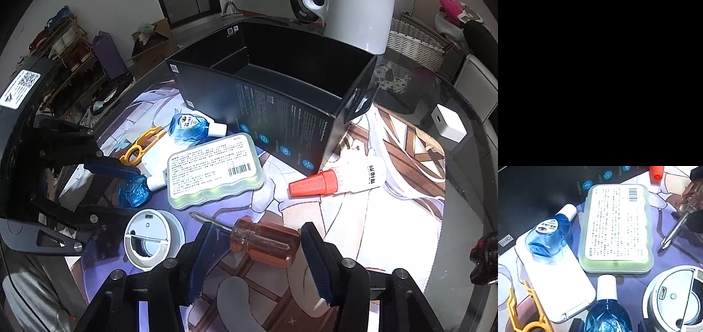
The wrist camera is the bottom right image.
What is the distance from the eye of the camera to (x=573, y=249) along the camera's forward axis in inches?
6.19

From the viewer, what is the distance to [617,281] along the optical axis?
0.140 metres

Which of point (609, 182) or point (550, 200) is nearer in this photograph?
point (550, 200)

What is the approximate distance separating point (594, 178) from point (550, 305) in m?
0.111

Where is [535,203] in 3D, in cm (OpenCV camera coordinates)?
(-5.2, -3.7, 14.8)

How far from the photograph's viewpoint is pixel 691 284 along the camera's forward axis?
11.5cm

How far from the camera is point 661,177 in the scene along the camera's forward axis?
17.2 cm

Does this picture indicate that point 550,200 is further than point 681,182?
No

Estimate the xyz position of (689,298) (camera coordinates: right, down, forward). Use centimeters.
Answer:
(6.3, 3.4, 12.2)

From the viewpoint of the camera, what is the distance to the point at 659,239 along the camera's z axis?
0.153 meters

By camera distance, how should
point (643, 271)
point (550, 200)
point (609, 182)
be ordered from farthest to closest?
1. point (609, 182)
2. point (550, 200)
3. point (643, 271)

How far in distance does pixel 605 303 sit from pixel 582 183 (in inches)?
4.05

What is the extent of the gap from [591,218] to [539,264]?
5.4cm

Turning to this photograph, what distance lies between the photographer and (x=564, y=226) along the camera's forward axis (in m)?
0.142

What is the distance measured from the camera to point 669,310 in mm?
109

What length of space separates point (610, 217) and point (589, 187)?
4.3 centimetres

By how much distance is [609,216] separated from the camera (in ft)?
0.481

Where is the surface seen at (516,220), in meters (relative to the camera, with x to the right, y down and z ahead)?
(-0.069, -0.025, 0.148)

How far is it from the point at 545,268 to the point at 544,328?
1.80 inches

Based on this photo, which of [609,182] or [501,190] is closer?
[501,190]

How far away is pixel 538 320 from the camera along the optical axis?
0.435 feet

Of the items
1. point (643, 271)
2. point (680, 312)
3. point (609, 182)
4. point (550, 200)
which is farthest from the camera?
point (609, 182)
